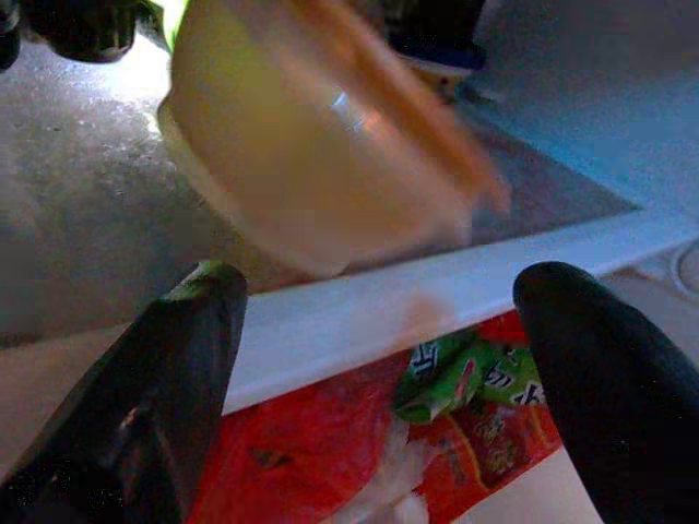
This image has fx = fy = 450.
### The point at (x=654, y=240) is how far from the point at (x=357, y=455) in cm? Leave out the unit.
22.3

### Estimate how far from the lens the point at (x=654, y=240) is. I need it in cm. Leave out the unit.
27.4

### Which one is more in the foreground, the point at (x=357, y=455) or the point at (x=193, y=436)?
point at (x=193, y=436)

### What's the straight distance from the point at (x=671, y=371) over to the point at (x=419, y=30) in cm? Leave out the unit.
38.6

